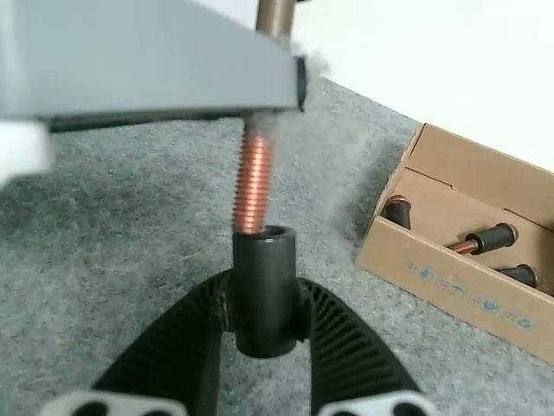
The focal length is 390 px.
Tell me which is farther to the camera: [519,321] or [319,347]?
[519,321]

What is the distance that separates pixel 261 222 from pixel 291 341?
0.122 ft

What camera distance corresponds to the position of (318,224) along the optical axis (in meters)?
0.318

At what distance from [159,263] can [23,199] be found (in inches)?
4.50

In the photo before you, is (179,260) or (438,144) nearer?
(179,260)

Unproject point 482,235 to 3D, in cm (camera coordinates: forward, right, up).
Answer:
(31.7, 15.8, -2.2)

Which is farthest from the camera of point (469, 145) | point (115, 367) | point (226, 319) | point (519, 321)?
point (469, 145)

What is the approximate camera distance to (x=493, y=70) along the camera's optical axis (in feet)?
1.328

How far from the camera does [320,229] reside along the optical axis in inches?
12.38

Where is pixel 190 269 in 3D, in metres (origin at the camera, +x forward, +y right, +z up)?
(0.265, -0.066, -0.041)

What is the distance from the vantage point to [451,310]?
0.274 metres

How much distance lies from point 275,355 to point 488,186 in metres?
0.320

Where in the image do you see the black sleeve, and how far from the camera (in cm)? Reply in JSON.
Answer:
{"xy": [263, 260], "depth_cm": 11.0}

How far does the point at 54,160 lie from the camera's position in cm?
31.7

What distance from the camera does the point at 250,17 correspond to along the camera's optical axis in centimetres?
51.3

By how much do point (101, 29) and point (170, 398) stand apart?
0.217ft

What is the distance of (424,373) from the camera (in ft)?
0.786

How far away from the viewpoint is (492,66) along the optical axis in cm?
40.3
